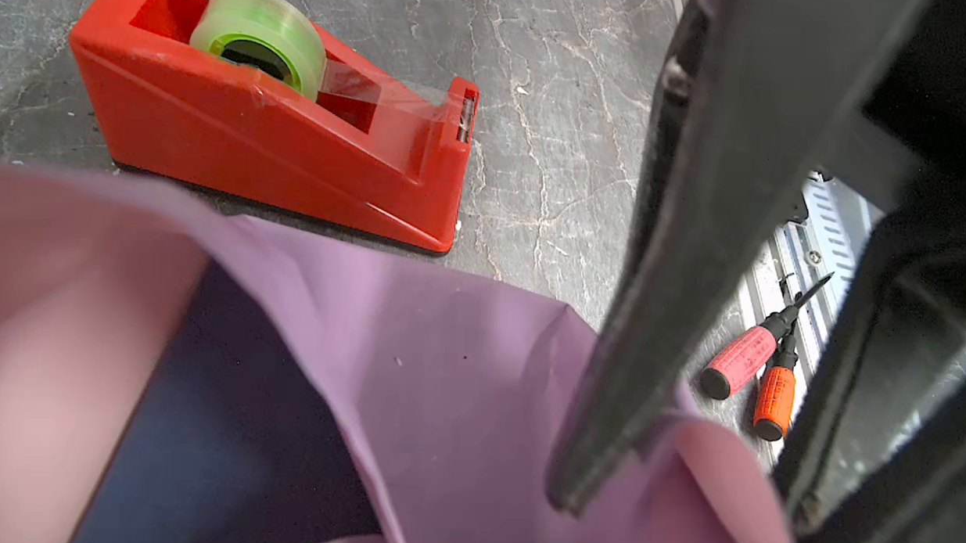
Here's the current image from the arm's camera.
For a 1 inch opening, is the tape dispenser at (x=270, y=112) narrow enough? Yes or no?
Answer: no
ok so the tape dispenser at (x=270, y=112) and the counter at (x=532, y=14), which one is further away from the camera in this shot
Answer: counter
